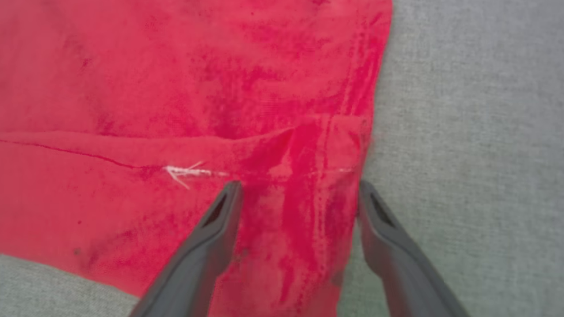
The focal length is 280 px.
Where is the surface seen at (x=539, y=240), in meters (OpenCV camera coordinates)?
(0.107, 0.034, 0.108)

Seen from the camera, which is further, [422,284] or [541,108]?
[541,108]

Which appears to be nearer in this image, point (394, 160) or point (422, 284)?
point (422, 284)

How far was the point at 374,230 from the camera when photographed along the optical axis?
0.267 feet

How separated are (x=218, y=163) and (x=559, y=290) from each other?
150 mm

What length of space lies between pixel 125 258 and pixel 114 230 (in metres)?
0.01

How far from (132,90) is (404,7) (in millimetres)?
155

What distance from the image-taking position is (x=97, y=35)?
0.17 m

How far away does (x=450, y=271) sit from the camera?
0.11 meters

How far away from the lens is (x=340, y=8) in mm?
155

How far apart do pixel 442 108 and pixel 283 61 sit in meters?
0.08

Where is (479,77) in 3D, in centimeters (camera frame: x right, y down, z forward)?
(9.8, -4.0, 13.6)

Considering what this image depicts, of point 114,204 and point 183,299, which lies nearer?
point 183,299

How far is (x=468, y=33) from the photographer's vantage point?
0.479ft

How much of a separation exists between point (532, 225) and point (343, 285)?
0.08 meters

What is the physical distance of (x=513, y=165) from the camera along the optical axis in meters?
0.12

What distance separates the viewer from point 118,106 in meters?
0.15

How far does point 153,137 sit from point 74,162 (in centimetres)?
4.0

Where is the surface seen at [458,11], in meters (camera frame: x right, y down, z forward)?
(0.097, -0.081, 0.152)

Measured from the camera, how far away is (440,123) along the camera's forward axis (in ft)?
0.42

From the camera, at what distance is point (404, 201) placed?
0.12 metres
